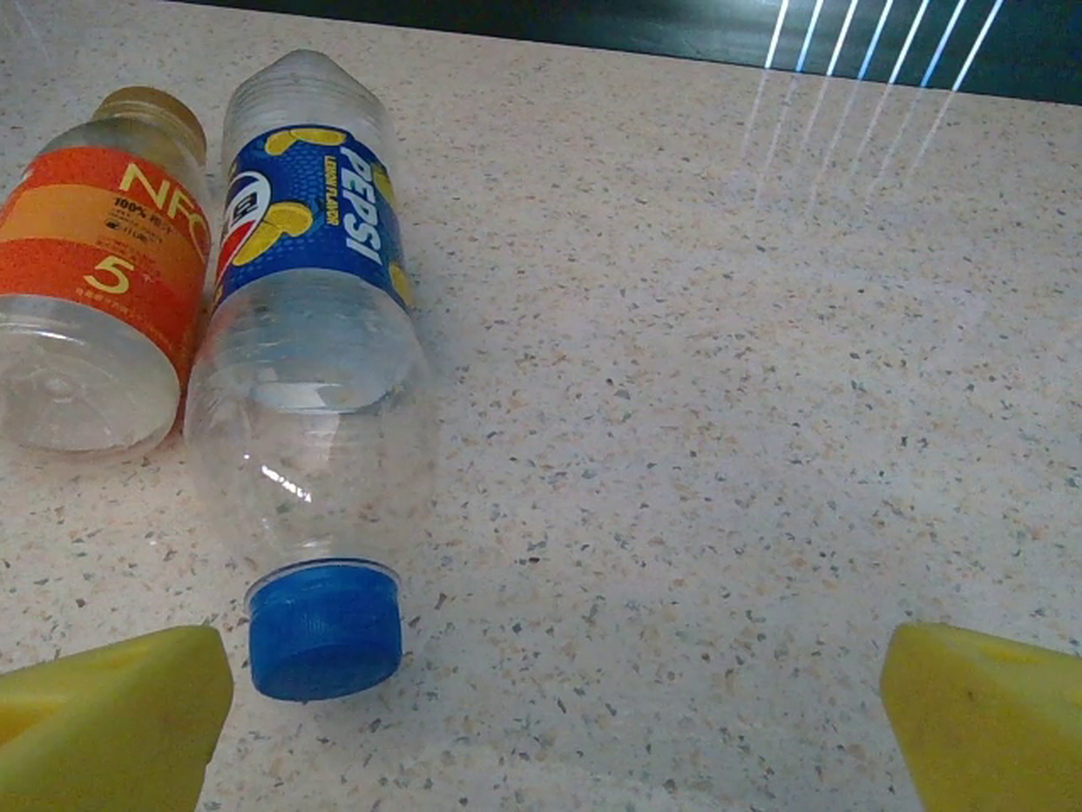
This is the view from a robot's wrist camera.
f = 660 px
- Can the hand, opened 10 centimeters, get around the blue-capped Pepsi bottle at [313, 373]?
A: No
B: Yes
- B
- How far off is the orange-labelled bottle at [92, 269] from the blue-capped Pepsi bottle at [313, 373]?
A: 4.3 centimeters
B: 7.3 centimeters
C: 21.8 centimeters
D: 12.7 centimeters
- B
